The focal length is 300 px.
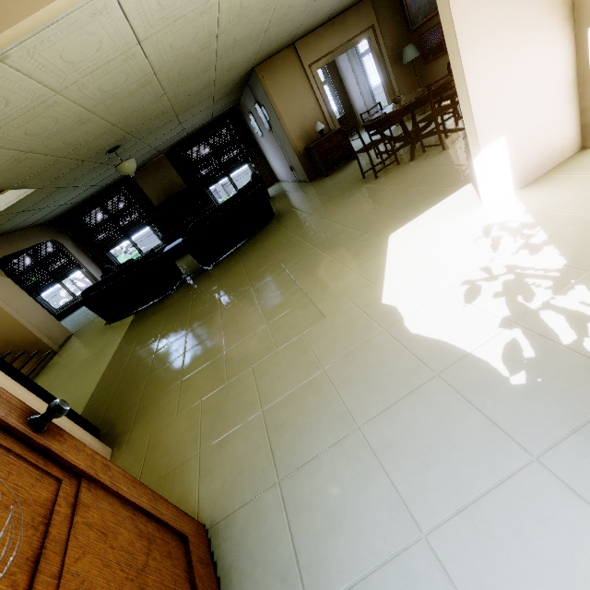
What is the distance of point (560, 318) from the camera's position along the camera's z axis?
1.47 m

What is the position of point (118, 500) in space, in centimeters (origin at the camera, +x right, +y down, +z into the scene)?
(-69, 81, 116)

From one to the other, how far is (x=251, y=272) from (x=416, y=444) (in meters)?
3.47

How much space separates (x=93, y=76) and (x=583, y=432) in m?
4.78

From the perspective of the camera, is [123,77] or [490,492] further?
[123,77]

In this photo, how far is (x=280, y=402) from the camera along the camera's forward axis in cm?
198

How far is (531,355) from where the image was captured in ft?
4.58

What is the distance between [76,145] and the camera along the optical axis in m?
4.73

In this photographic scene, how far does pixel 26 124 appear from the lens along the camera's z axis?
3.29 m

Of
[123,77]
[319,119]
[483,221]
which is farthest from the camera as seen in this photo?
[319,119]

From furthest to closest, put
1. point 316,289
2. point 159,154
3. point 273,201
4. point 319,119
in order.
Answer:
point 159,154 → point 273,201 → point 319,119 → point 316,289

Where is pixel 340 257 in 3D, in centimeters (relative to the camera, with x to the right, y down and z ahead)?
(51, -42, 329)

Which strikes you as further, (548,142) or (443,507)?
(548,142)

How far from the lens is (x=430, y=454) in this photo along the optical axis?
4.19ft

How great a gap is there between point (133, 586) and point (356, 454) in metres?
0.97

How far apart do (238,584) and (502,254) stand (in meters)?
2.38

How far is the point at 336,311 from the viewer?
250 cm

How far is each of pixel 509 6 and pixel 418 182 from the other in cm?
196

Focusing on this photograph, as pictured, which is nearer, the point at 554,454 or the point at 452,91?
the point at 554,454

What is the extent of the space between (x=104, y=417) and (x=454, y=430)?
3309mm

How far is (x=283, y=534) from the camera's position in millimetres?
1320

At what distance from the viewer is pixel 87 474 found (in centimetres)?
109

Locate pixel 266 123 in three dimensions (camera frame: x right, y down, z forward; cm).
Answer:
(-78, -476, 816)
